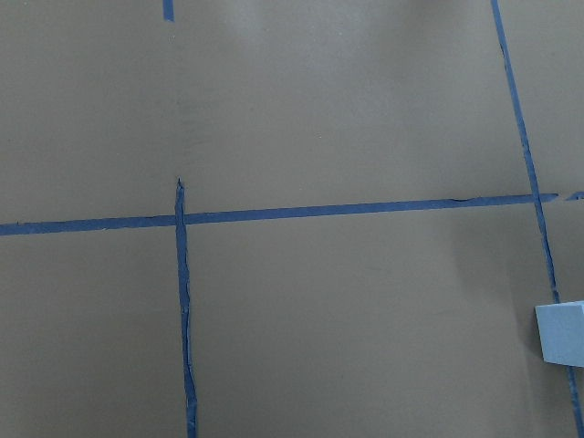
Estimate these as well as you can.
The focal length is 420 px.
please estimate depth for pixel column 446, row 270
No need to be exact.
450 mm

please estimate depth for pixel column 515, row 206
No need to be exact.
484 mm

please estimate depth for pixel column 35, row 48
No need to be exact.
397 mm

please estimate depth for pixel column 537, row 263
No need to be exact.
477 mm

